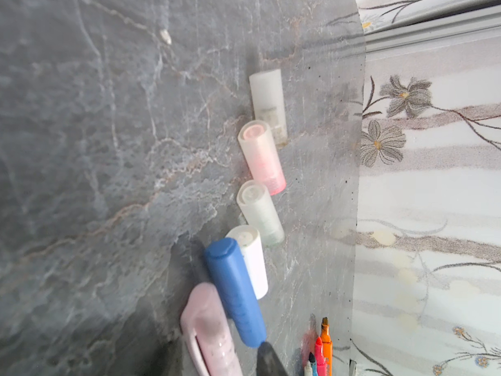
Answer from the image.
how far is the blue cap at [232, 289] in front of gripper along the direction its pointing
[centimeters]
The forward distance from the fingertips along the tool axis to the blue cap at [232, 289] is 1.7 centimeters.

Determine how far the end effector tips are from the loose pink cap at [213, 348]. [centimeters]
The loose pink cap at [213, 348] is located 0.7 centimeters from the end effector's fingertips.

